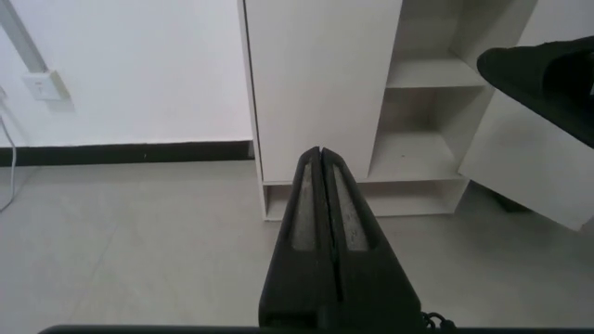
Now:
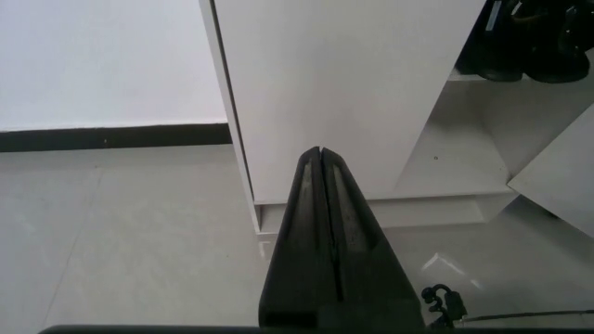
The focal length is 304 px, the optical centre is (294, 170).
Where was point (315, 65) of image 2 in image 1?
[305, 69]
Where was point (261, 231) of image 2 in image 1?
[267, 216]
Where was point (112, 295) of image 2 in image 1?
[147, 264]
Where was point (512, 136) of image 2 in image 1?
[456, 136]
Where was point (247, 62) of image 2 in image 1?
[264, 66]
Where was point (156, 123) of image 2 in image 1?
[187, 140]
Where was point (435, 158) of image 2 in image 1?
[401, 155]
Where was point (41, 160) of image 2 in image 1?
[92, 171]
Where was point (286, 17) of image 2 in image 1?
[288, 38]
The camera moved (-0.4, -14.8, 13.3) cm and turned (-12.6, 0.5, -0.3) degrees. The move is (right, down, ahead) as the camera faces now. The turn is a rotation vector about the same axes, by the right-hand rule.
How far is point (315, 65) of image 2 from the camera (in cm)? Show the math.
Same point in image 1: (305, 69)
Lens distortion: small
Corrected for the turn = (305, 69) rotated by (12.6, -0.5, 0.3) degrees = (304, -12)
Disparity in y = -12 - 65 = -77 px
Pixels from centre = -12 - 170 = -182 px
Depth = (focal length * move down - pixels from centre * move ahead) / disparity = (304 * (-14.8) - (-182) * 13.3) / (-77) = (-4499.2 - (-2420.6)) / (-77) = -2078.6 / (-77) = 27.0 cm
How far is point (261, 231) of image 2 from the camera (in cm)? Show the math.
Same point in image 1: (267, 216)
Lens distortion: small
Corrected for the turn = (267, 216) rotated by (12.6, -0.5, 0.3) degrees = (264, 149)
Disparity in y = 149 - 231 = -82 px
Pixels from centre = 149 - 170 = -21 px
Depth = (focal length * move down - pixels from centre * move ahead) / disparity = (304 * (-14.8) - (-21) * 13.3) / (-82) = (-4499.2 - (-279.3)) / (-82) = -4219.9 / (-82) = 51.5 cm
